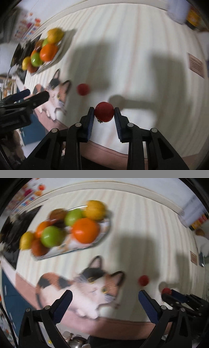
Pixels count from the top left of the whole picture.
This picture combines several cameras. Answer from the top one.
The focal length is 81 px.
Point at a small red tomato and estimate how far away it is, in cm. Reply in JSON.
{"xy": [103, 113], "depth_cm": 11.2}
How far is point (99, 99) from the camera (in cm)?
16.3
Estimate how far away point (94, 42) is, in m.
0.18
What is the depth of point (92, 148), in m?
0.16
